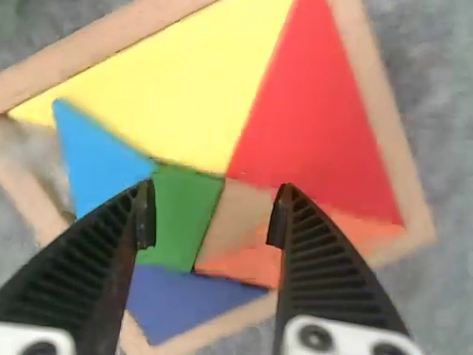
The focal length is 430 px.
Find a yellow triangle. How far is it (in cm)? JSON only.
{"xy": [175, 94], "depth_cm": 13.1}
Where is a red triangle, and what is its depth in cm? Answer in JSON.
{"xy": [307, 137], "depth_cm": 14.0}
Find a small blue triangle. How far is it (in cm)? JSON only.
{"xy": [106, 166], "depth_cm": 13.6}
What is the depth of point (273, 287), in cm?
15.9
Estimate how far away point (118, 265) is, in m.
0.095
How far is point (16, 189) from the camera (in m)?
0.136
